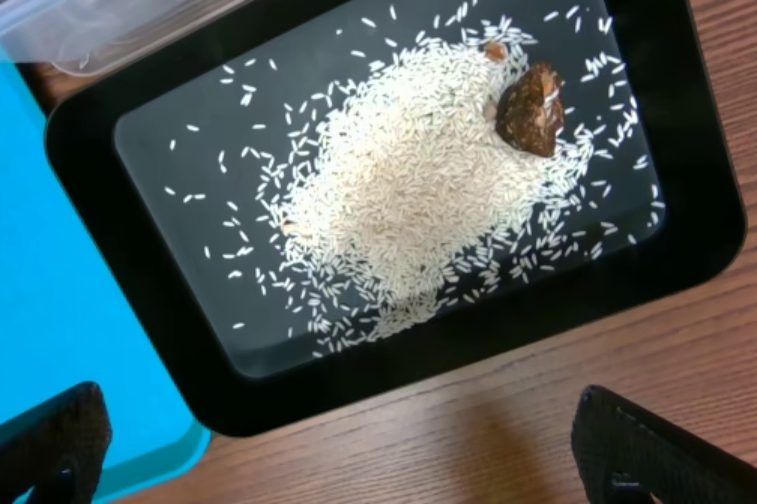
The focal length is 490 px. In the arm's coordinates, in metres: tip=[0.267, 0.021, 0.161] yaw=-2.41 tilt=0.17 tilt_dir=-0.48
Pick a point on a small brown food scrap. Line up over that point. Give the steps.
Small brown food scrap: at (530, 116)
Where the gripper would land: (359, 216)
Offset right in the image ~ 0.073 m
Offset up in the image ~ 0.053 m
Image right, in the arm's axes = (cos(yaw), sin(yaw)) = (cos(-2.41), sin(-2.41)) = (-0.744, -0.668)
Image up, in the arm's axes = (-sin(yaw), cos(yaw)) = (0.668, -0.744)
Move = offset right * image right + offset up * image up = 0.073 * (-0.744, -0.668) + 0.053 * (0.668, -0.744) = (-0.019, -0.088) m
Target = tip + move = (0.267, 0.021) + (-0.019, -0.088) = (0.248, -0.067) m
Distance to move = sqrt((-0.019)**2 + (-0.088)**2) = 0.090 m
Already lined up (within 0.02 m)? 0.090 >= 0.02, so no
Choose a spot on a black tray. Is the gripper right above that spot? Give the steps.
Black tray: at (250, 396)
Where the gripper would land: (359, 216)
Offset right in the image ~ -0.059 m
Offset up in the image ~ -0.105 m
Image right, in the arm's axes = (cos(yaw), sin(yaw)) = (cos(-2.41), sin(-2.41)) = (-0.744, -0.668)
Image up, in the arm's axes = (-sin(yaw), cos(yaw)) = (0.668, -0.744)
Move = offset right * image right + offset up * image up = -0.059 * (-0.744, -0.668) + (-0.105) * (0.668, -0.744) = (-0.026, 0.118) m
Target = tip + move = (0.267, 0.021) + (-0.026, 0.118) = (0.241, 0.139) m
Distance to move = sqrt((-0.026)**2 + 0.118**2) = 0.121 m
Lined up (within 0.02 m)? 0.121 >= 0.02, so no
